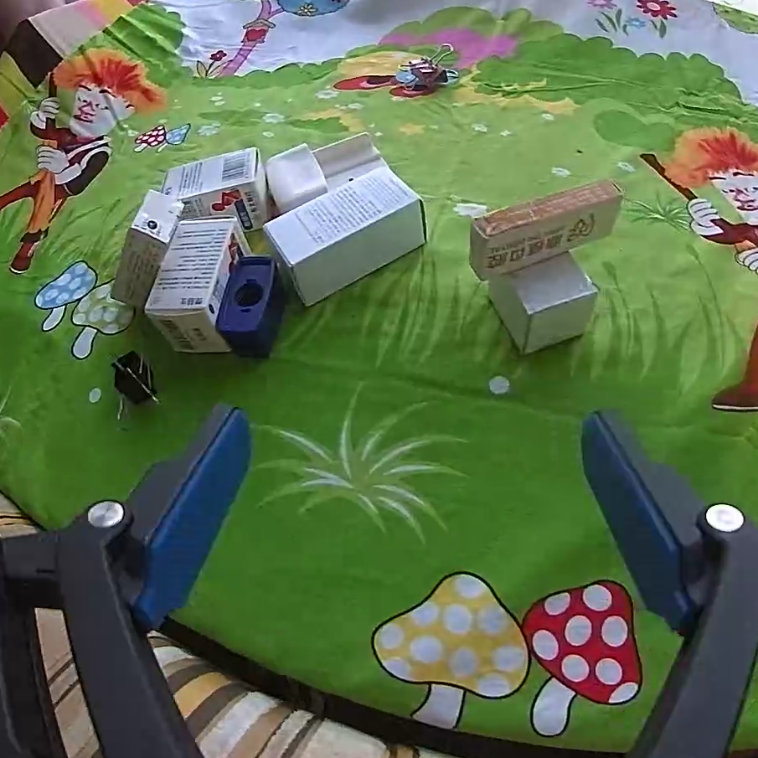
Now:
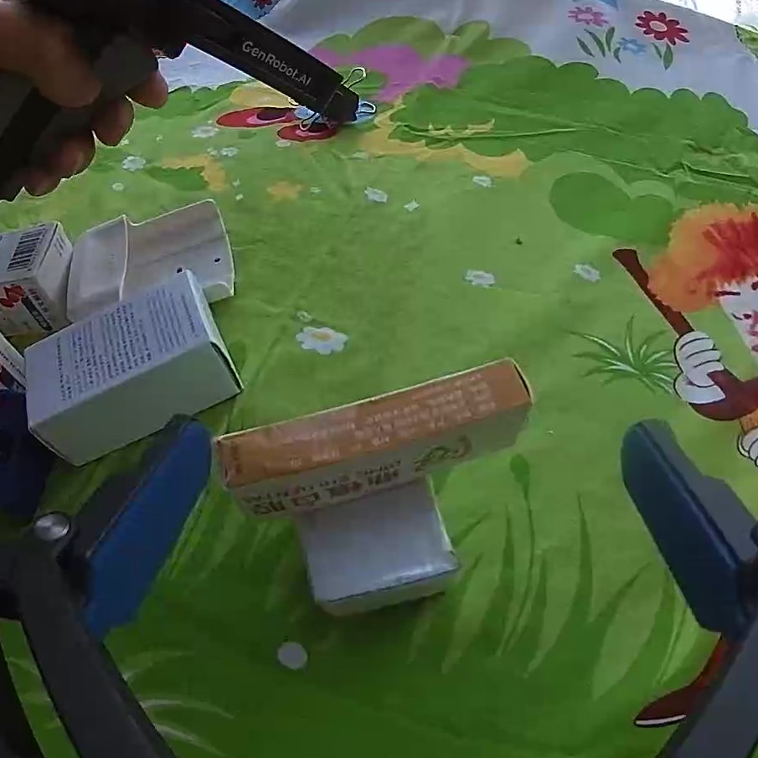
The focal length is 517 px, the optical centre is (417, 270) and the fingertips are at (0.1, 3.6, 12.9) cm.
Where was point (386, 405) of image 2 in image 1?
[554, 197]
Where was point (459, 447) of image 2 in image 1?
[589, 223]
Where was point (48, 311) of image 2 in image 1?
[255, 211]
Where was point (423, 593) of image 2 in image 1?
[572, 332]
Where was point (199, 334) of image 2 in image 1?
[411, 196]
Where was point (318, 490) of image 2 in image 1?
[525, 245]
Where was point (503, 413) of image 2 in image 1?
[611, 200]
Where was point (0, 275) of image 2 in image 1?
[215, 185]
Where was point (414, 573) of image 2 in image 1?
[578, 296]
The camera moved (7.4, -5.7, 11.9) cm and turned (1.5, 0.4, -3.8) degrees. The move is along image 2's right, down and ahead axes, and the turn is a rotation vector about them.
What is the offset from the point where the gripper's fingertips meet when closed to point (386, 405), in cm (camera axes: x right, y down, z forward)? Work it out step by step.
Same point in image 1: (554, 197)
Lens distortion: small
Corrected for the turn = (554, 197) rotated by (-1.5, -0.4, 3.8) degrees = (554, 220)
Parallax in y = 220 − 405 = -185 px
Pixels from centre = 220 − 270 = -50 px
Depth = (focal length × move down − pixels from centre × move ahead) ÷ parallax = (517 × (-5.7) − (-50) × 11.9) ÷ (-185) = (-2946.9 − (-595)) ÷ (-185) = -2351.9 ÷ (-185) = 12.7 cm
Right of the camera = (x − centre x) × depth ÷ focal length = (386 − 417) × 12.7 ÷ 517 = -0.8 cm
Down from the camera = (y − centre y) × depth ÷ focal length = (405 − 270) × 12.7 ÷ 517 = 3.3 cm
Offset = (right, down, depth) − fingertips = (-0.8, 3.3, 12.7) − (0.1, 3.6, 12.9) = (-0.9, -0.3, -0.2) cm
Is that point where the fingertips would close? yes
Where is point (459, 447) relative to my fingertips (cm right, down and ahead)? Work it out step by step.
Same point in image 1: (589, 223)
Lens distortion: small
Corrected for the turn = (589, 223) rotated by (-1.5, -0.4, 3.8) degrees = (587, 248)
Parallax in y = 248 − 447 = -199 px
Pixels from centre = 248 − 270 = -22 px
Depth = (focal length × move down − pixels from centre × move ahead) ÷ parallax = (517 × (-5.7) − (-22) × 11.9) ÷ (-199) = (-2946.9 − (-261.8)) ÷ (-199) = -2685.1 ÷ (-199) = 13.5 cm
Right of the camera ≈ 1.2 cm
Down from the camera ≈ 4.8 cm
Offset = (right, down, depth) − fingertips = (1.2, 4.8, 13.5) − (0.1, 3.6, 12.9) = (1.1, 1.2, 0.6) cm
Is that point where the fingertips would close? maybe
